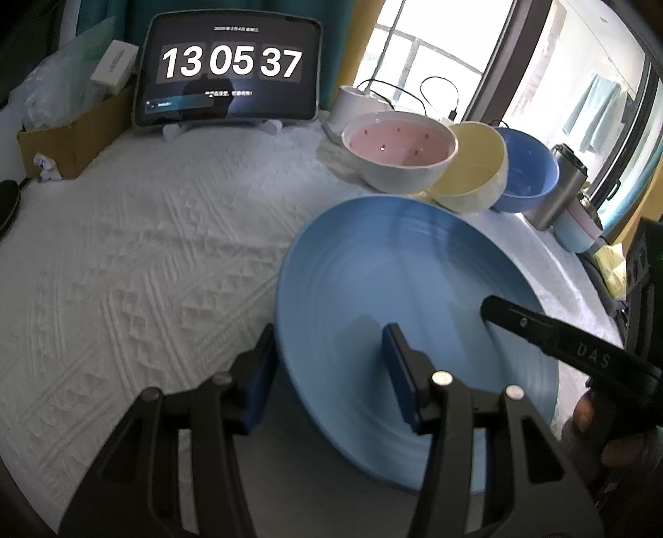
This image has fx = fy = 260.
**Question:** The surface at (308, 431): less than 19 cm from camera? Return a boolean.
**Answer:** True

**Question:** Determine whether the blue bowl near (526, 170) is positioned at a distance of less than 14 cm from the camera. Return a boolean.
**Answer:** False

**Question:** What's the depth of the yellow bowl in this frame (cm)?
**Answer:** Approx. 23.8 cm

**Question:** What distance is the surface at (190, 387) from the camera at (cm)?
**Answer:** Approx. 10.1 cm

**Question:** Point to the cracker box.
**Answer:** Not in the image

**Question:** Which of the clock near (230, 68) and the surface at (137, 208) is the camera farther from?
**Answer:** The clock near (230, 68)

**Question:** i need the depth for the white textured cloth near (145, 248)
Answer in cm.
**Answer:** Approx. 14.0 cm

